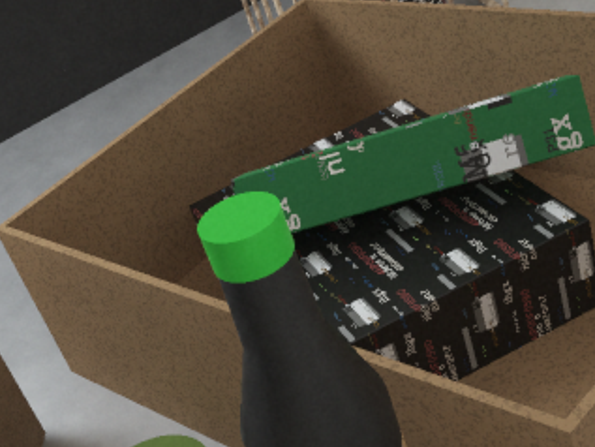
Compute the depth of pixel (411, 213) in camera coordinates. 66.6 cm
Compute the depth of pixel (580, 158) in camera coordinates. 74.5 cm
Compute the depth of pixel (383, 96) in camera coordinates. 83.7 cm
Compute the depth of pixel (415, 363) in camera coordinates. 60.6 cm
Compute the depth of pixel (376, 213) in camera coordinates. 67.7 cm
